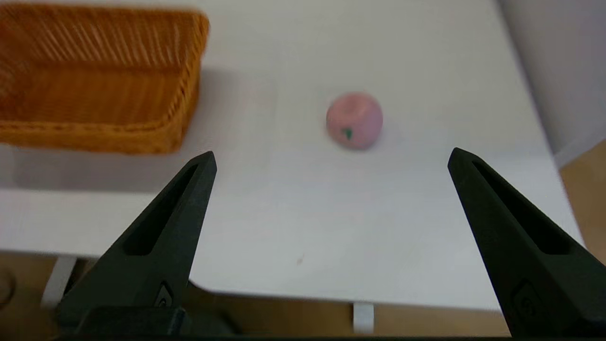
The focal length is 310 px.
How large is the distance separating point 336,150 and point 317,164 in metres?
0.035

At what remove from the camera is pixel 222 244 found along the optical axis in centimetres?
33.2

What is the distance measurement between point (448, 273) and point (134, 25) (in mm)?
493

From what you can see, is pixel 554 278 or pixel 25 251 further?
pixel 25 251

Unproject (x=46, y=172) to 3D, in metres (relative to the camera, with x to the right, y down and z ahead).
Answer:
(-0.288, -0.011, 0.367)

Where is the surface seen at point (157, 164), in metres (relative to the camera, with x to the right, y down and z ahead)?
(-0.149, -0.021, 0.383)

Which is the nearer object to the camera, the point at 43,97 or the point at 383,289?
the point at 383,289

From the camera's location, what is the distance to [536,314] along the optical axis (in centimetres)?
7.3

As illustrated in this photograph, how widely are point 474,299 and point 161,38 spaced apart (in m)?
0.496

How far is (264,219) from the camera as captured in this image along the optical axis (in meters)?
0.349

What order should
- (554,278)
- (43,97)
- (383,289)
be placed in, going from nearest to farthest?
(554,278) < (383,289) < (43,97)

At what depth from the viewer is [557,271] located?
0.227 feet

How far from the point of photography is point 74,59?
439 millimetres

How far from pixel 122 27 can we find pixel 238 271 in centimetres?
35.2

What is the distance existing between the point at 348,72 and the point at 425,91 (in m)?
0.130

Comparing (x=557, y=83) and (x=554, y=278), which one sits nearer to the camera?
(x=554, y=278)

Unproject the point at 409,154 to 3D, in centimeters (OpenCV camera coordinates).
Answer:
(18.3, -3.7, 41.2)

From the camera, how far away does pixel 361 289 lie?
31.1cm

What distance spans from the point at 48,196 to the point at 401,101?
507 mm

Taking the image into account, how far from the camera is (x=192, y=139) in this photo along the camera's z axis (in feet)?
1.324

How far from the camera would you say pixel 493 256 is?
9.0 cm

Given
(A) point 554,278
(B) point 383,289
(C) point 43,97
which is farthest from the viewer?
(C) point 43,97

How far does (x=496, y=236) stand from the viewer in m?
0.089
